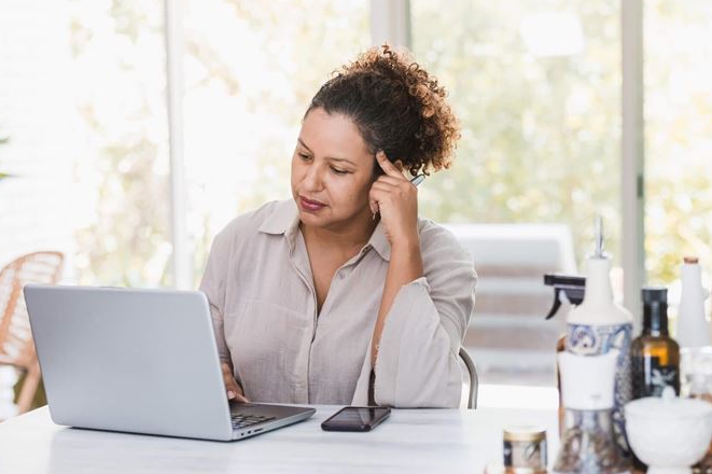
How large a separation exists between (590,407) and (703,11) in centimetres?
319

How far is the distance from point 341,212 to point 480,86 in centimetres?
224

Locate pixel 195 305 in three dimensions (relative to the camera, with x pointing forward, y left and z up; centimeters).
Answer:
(176, 24, -10)

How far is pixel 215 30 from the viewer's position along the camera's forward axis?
4750 millimetres

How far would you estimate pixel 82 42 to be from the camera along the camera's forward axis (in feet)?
16.4

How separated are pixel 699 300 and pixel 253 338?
1.05m

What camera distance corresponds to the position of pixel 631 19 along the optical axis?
4.28 metres

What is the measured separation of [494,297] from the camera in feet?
14.6

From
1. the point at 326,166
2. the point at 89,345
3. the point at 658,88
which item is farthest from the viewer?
the point at 658,88

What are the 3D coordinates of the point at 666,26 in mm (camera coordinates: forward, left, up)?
(4291, -1148, 779)

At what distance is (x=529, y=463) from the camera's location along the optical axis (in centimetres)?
150

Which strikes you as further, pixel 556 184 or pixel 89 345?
pixel 556 184

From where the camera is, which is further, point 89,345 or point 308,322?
point 308,322

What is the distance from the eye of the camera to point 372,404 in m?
2.27

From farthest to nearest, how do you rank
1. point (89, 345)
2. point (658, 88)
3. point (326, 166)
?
point (658, 88) > point (326, 166) > point (89, 345)

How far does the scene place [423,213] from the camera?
181 inches

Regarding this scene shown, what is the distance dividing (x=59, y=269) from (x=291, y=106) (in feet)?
3.71

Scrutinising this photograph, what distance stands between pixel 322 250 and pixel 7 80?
9.97 ft

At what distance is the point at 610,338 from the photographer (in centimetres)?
147

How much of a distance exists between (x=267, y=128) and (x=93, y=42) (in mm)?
906

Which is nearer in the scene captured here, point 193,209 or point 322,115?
point 322,115

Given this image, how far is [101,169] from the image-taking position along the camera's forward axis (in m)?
5.01

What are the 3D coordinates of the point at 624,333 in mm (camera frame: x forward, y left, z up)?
(1480, -340, -122)
